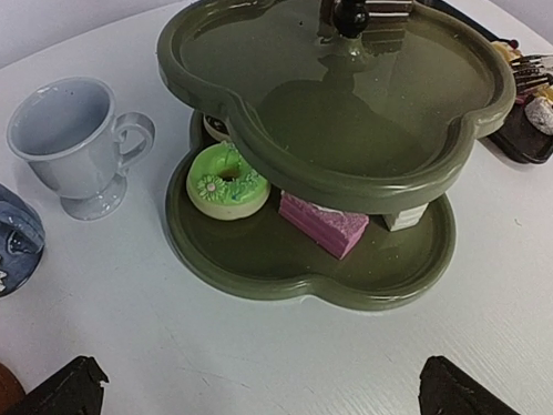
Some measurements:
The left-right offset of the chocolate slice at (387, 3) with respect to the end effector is 94 millimeters to the right.
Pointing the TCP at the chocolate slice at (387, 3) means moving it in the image up.
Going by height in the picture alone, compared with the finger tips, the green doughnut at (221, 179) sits higher.
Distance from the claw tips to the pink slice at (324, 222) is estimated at 191 millimeters.
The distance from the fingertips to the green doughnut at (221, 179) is 208 millimeters.
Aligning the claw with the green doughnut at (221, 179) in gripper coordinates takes 32 millimeters to the left and 29 millimeters down.
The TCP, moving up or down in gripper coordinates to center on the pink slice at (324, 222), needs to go 52 millimeters down.
